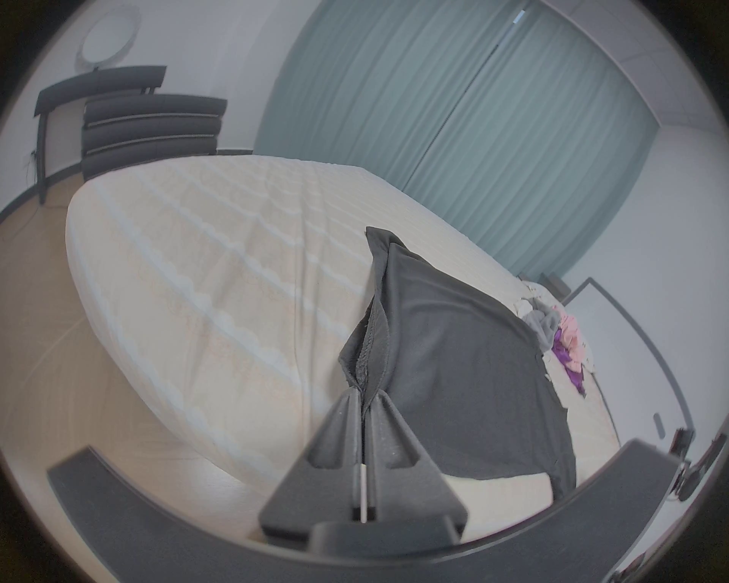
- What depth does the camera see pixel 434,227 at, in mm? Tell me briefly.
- The camera is separated from pixel 434,227 by 880 millimeters.
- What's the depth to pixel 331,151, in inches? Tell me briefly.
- The distance from the camera to pixel 331,151 is 60.8 inches.
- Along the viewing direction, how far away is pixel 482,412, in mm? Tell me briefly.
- The distance between the lens and pixel 482,412 is 208 millimeters.
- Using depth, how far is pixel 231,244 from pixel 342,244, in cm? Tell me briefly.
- The segment joining pixel 231,244 and pixel 342,244 has a length of 18.1 centimeters.
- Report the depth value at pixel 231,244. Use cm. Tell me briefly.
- Pixel 231,244 sits 21.1 centimeters from the camera.
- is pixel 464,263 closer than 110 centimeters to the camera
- Yes.
